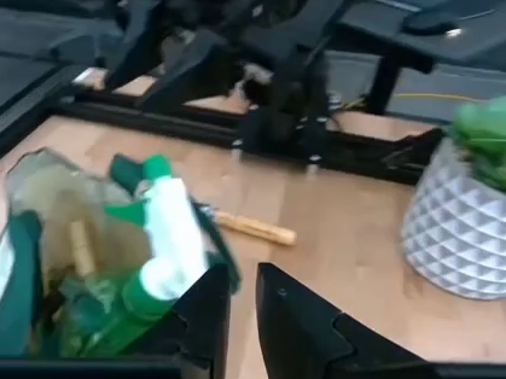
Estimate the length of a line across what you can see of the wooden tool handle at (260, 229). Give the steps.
Actual size ≈ 9.4 cm
Endpoints: (214, 216), (295, 240)
Size in pixels = √((295 - 214)² + (240 - 216)²) = 84 px
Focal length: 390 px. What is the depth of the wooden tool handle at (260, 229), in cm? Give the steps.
Distance = focal length · actual size / size in pixels = 390 · 9.4 / 84 = 43.6 cm
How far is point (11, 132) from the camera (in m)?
0.551
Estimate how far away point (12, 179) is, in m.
0.282
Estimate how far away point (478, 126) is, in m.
0.345
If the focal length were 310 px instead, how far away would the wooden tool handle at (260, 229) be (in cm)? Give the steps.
Distance = focal length · actual size / size in pixels = 310 · 9.4 / 84 = 34.7 cm
